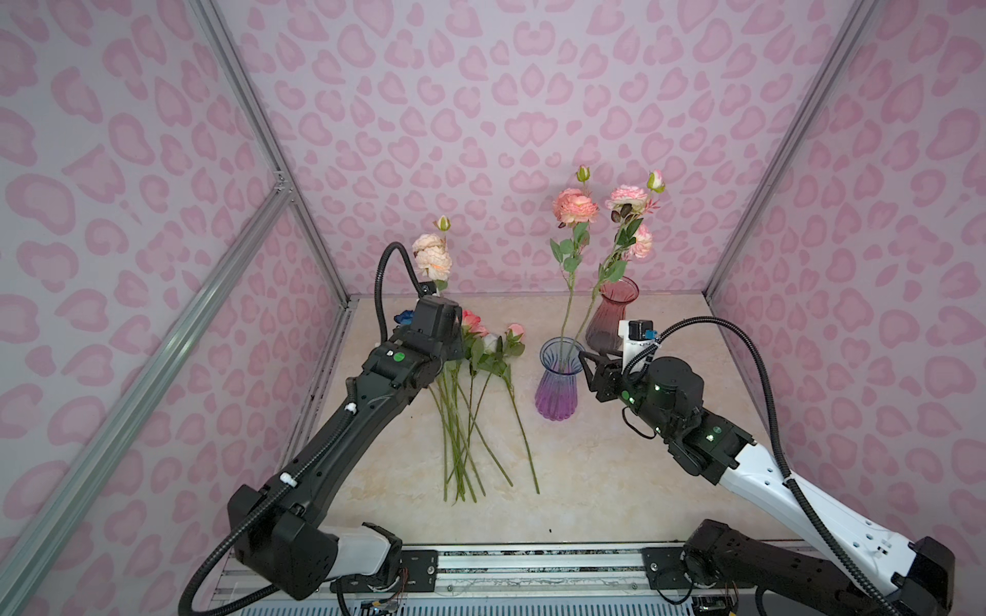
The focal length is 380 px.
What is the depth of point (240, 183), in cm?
81.5
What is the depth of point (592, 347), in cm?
108.0
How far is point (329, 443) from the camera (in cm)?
44.7
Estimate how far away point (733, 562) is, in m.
0.599
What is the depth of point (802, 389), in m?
0.901
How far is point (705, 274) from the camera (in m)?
1.215
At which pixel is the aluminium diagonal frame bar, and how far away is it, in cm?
(160, 368), 58.9 cm
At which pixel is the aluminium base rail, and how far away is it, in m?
(486, 573), 0.764 m
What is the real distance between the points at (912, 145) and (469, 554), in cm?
108.8
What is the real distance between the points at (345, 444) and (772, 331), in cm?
104.9
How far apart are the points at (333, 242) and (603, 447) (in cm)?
92.3
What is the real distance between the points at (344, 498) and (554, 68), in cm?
102.3
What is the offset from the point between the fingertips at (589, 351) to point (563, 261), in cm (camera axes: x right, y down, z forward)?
-4.3, -17.8, 4.1
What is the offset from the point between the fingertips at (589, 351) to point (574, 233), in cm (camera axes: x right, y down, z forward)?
-2.4, -23.1, 3.1
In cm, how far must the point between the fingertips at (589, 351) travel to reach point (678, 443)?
23.7
